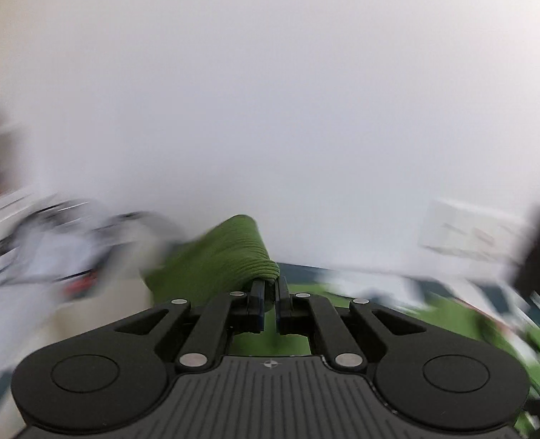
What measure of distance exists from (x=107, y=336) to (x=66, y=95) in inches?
19.59

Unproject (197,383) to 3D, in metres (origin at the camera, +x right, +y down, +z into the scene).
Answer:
(-0.016, 0.037, 0.051)

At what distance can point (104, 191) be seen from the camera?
0.432 meters

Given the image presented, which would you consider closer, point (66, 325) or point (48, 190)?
point (66, 325)

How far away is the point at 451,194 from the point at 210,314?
1.482 feet

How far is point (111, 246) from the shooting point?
15.68 inches

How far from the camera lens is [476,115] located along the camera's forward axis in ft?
1.040

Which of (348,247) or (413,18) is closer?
(413,18)

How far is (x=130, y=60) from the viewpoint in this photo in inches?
12.80

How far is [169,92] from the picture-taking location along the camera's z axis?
1.159ft

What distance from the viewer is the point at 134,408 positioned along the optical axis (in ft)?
0.130

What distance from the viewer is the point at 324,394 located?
4.8cm

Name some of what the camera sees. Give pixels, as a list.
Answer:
- sleeve (226, 254)

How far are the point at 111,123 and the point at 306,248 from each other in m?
0.398

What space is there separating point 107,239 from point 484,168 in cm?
68.1

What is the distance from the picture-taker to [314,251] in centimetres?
44.3

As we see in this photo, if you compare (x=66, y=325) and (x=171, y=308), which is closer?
(x=171, y=308)

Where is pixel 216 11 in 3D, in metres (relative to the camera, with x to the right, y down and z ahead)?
(-0.076, -0.296, 0.291)
